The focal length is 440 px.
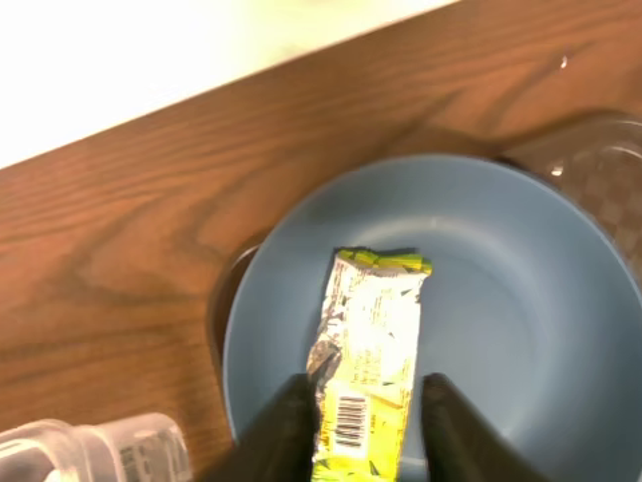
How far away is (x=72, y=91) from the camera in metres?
0.287

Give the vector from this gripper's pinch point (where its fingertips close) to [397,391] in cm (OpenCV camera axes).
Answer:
(3.2, 4.5, 13.0)

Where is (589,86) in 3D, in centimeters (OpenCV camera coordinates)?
(16.9, -9.8, 25.8)

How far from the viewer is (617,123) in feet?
0.792

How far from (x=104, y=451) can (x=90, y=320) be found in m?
0.124

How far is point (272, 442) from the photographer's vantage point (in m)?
0.066

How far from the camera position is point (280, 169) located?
0.289 metres

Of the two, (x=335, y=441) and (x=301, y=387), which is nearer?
(x=301, y=387)

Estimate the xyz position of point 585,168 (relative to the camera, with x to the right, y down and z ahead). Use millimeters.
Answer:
(159, -44, 246)

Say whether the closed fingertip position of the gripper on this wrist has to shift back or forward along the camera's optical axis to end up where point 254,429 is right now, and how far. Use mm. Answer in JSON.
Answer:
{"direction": "back", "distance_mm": 24}

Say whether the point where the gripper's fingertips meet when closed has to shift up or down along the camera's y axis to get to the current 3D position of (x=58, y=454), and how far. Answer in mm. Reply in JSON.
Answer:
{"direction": "down", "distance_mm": 47}

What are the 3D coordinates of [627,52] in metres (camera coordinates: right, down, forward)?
(0.196, -0.120, 0.257)

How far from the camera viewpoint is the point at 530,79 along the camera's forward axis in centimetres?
26.7

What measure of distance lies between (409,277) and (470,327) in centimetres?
4.6

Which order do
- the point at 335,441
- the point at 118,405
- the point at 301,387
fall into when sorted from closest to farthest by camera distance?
the point at 301,387 < the point at 335,441 < the point at 118,405

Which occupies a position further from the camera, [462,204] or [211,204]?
[211,204]

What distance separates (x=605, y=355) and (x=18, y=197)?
0.386 metres

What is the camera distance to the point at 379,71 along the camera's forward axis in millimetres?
290

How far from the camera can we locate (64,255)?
0.310 meters

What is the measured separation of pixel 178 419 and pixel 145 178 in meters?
0.159

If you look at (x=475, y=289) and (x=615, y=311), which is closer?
(x=615, y=311)

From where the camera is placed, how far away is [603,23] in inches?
10.41

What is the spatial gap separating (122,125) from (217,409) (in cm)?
20.8

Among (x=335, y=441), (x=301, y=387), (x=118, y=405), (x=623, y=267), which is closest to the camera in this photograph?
(x=301, y=387)

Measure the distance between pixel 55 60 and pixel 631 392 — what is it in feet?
1.150

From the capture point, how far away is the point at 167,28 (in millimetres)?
261

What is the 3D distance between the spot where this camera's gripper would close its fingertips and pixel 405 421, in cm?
14.6
